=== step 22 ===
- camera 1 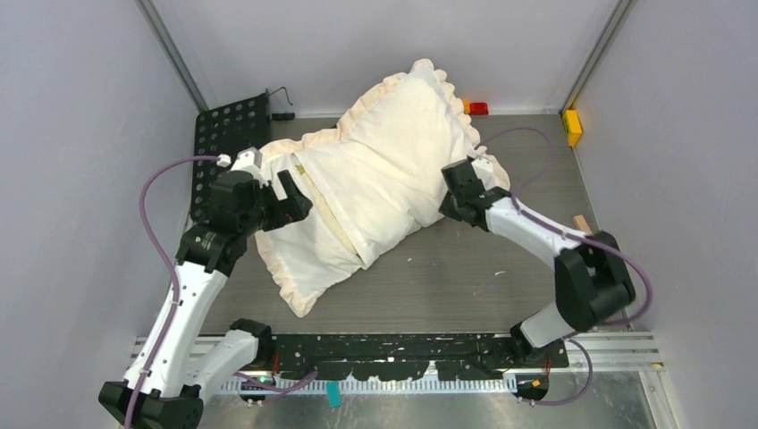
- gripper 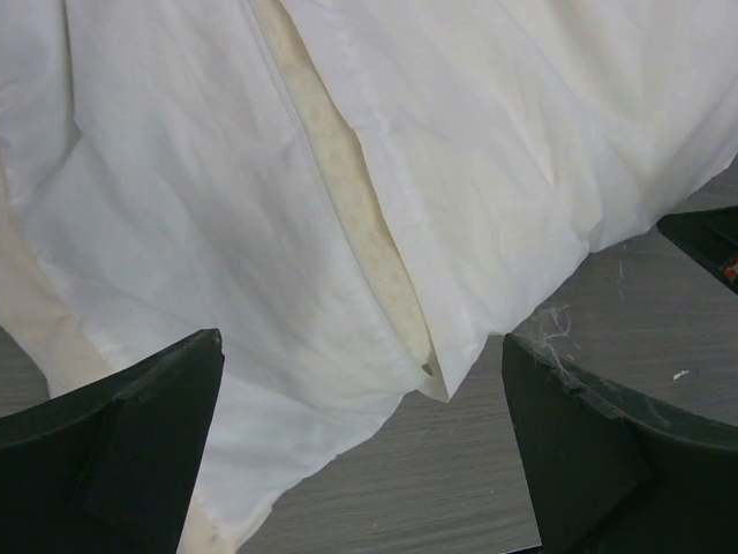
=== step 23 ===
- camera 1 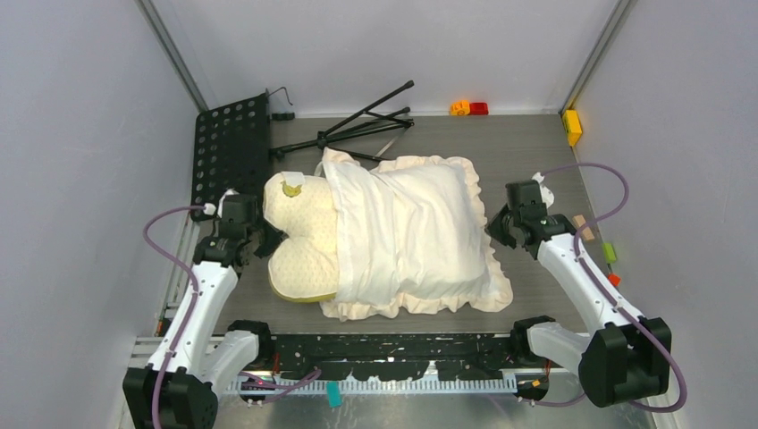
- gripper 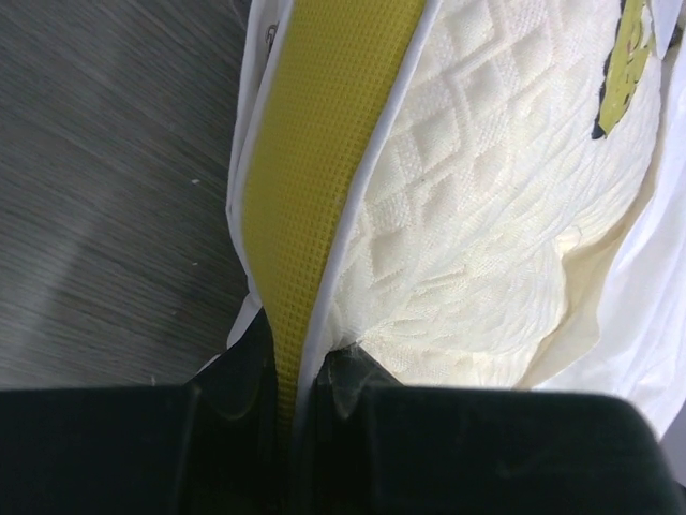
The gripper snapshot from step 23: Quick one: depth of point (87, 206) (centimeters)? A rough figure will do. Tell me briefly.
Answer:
Along the camera's viewing axis, point (87, 206) is 21 centimeters out.
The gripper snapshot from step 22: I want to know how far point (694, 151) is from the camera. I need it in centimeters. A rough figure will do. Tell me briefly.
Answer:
The z-distance from the camera to point (694, 151) is 43 centimeters.
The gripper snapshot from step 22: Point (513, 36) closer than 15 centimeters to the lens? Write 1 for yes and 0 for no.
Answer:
0
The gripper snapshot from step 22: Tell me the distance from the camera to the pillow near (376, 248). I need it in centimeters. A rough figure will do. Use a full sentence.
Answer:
The photo places the pillow near (376, 248) at a depth of 29 centimeters.
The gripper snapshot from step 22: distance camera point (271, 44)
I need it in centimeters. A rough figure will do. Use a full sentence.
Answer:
The estimated depth of point (271, 44) from the camera is 25 centimeters.
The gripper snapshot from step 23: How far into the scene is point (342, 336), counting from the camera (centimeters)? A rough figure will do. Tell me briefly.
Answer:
In camera coordinates, point (342, 336) has a depth of 10 centimeters.
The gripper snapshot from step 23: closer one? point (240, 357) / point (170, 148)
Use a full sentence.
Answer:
Of point (240, 357) and point (170, 148), nearest the camera position is point (240, 357).
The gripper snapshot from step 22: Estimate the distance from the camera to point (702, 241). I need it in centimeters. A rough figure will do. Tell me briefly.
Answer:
The camera sees point (702, 241) at a depth of 40 centimeters.
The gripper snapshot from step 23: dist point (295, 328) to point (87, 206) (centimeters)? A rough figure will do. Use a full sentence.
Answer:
A straight line from point (295, 328) to point (87, 206) would be 16 centimeters long.
